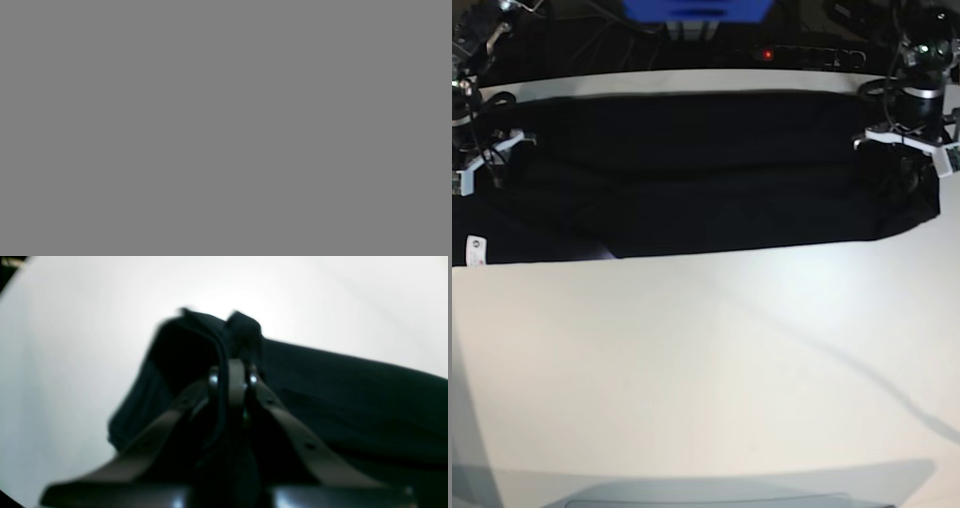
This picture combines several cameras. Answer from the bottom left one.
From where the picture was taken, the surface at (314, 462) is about 2.2 inches away.
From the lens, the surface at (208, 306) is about 11.1 inches away.
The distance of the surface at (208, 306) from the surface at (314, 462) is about 10.6 inches.
